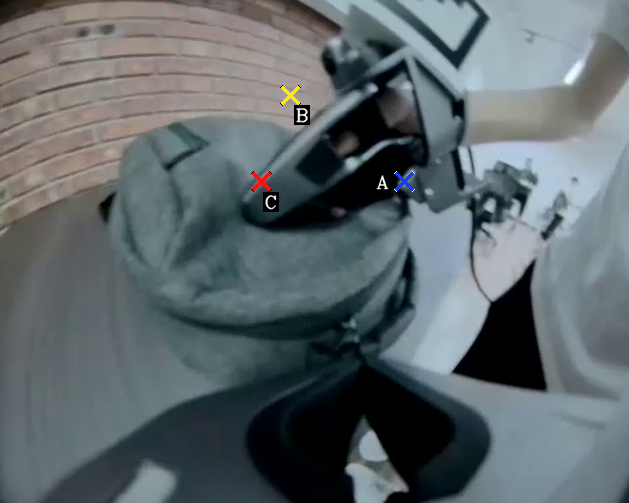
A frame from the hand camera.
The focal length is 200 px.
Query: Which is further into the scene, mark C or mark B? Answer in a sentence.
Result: That's mark B.
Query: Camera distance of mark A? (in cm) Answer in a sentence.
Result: It's about 12.0 cm away.
